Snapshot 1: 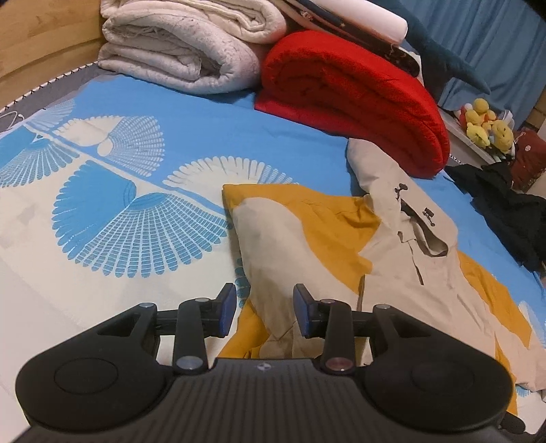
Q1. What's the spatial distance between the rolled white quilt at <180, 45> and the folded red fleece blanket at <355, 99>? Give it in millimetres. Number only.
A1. 460

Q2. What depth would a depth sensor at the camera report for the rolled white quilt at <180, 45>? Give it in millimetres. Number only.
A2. 495

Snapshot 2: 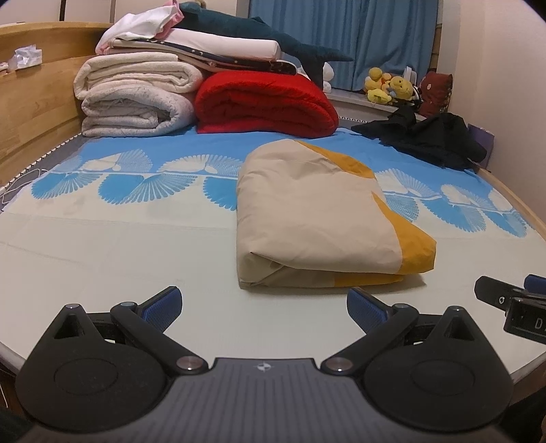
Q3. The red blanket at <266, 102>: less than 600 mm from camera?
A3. no

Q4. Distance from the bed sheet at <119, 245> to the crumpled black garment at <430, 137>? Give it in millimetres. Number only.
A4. 1240

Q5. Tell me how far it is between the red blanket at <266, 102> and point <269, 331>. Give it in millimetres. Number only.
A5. 805

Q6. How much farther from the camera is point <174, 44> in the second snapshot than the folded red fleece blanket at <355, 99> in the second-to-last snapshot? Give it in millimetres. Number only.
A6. 266

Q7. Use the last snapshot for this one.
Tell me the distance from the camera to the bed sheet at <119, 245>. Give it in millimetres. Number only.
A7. 387

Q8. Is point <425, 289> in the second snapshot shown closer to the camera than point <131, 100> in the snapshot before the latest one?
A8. yes

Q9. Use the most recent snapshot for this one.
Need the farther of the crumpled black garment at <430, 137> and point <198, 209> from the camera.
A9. crumpled black garment at <430, 137>

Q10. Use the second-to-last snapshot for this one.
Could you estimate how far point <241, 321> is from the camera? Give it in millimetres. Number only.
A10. 246

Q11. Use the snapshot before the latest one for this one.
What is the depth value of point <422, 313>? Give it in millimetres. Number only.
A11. 296

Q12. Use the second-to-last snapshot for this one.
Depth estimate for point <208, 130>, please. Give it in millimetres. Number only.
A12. 473

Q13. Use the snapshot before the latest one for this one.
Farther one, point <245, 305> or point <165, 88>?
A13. point <165, 88>

